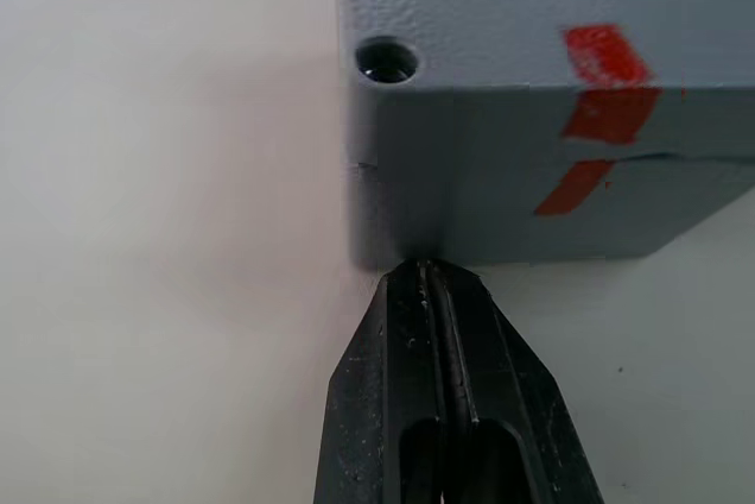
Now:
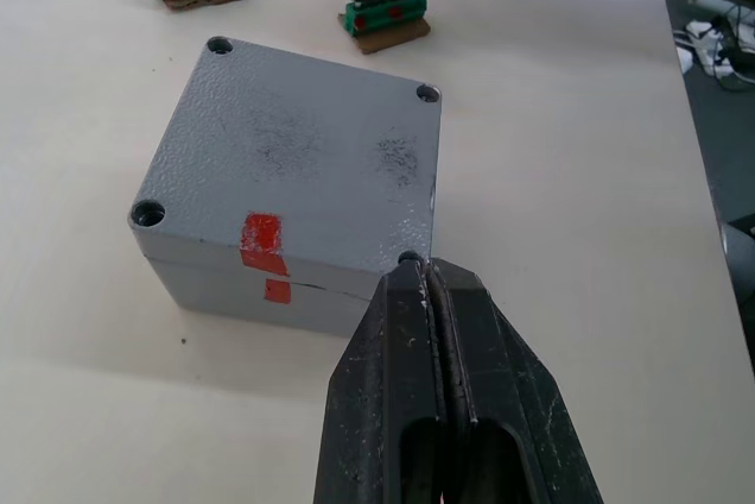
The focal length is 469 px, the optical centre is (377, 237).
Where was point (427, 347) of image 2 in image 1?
on the gripper
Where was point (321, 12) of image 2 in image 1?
out of view
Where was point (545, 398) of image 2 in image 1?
on the gripper
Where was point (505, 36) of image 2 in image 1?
out of view
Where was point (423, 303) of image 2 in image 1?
on the gripper
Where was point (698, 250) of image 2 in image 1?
out of view
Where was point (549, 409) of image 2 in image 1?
on the gripper
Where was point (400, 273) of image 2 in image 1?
on the gripper
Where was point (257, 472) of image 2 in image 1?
hidden
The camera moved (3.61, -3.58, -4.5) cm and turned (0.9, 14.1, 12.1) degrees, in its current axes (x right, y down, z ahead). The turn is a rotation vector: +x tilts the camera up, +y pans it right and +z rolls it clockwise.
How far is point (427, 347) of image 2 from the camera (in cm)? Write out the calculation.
Match in image 1: it moves with the camera, so can't triangulate
Depth by eye ≈ 6.7 cm
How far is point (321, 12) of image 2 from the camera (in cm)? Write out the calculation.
Match in image 1: out of view, so can't triangulate
Depth by eye ≈ 23.9 cm
